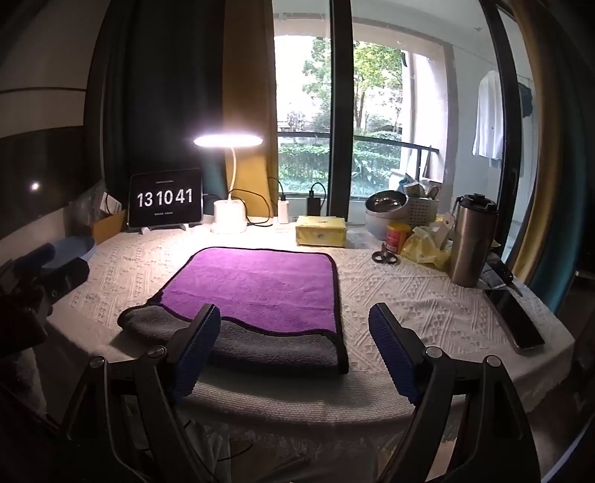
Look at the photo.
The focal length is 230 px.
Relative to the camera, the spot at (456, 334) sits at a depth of 246mm.
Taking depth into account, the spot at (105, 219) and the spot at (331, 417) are 711mm apart.
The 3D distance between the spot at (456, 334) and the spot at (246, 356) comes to 282mm.
